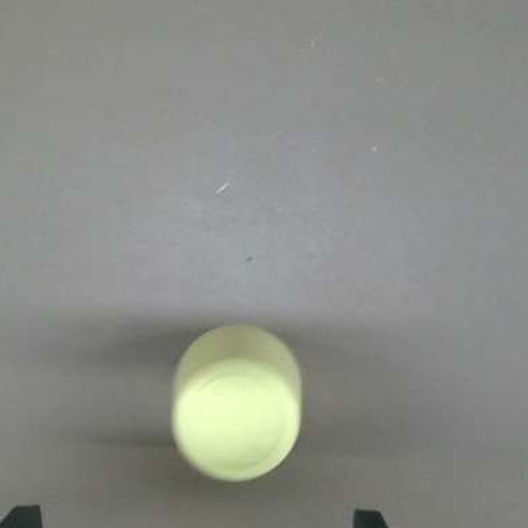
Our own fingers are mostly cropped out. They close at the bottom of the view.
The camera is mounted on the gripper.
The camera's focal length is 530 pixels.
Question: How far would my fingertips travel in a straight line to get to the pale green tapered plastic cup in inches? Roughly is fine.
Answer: approximately 3 inches

